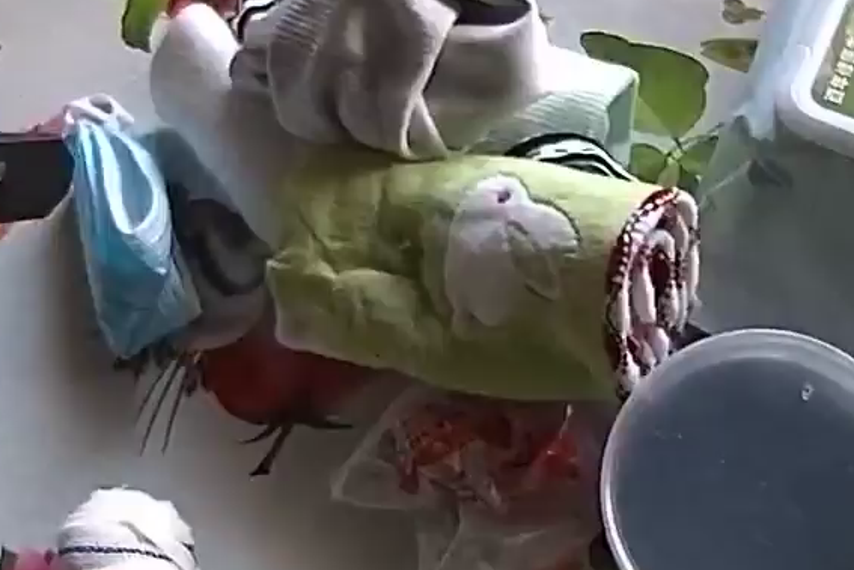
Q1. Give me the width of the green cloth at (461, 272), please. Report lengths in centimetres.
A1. about 5.8 centimetres

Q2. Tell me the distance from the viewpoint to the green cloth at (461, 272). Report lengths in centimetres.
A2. about 22.2 centimetres

